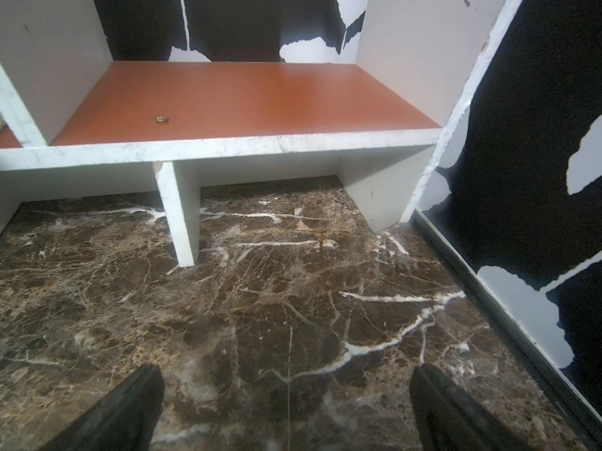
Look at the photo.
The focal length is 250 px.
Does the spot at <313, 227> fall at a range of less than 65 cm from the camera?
Yes.
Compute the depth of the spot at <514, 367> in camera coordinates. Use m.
0.204 m.
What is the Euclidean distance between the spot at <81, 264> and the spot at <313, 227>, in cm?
22.3 cm.
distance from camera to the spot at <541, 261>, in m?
0.276 m.
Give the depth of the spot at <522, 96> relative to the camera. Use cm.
27.2 cm.
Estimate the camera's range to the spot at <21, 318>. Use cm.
17.3 cm.
